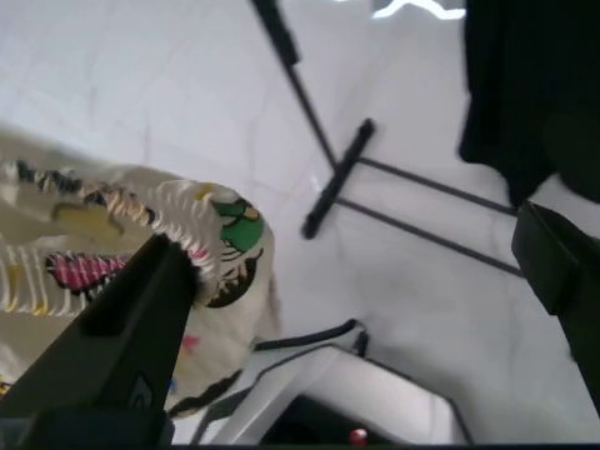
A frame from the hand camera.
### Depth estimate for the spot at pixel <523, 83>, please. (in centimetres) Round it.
The camera sees the spot at pixel <523, 83> at a depth of 44 cm.

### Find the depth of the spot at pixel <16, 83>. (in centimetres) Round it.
The estimated depth of the spot at pixel <16, 83> from the camera is 187 cm.

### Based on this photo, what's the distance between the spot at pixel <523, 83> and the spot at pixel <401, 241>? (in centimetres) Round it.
Measured in 3D, the distance from the spot at pixel <523, 83> to the spot at pixel <401, 241> is 65 cm.

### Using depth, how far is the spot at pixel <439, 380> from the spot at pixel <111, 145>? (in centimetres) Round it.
Between the spot at pixel <439, 380> and the spot at pixel <111, 145>, the distance is 134 cm.

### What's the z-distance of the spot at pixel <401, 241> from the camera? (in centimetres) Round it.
The range from the camera to the spot at pixel <401, 241> is 106 cm.

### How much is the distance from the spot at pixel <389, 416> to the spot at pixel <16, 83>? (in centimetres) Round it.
In the real scene, the spot at pixel <389, 416> and the spot at pixel <16, 83> are separated by 207 cm, point to point.

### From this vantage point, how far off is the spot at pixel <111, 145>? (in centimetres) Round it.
From where the picture was taken, the spot at pixel <111, 145> is about 152 cm away.

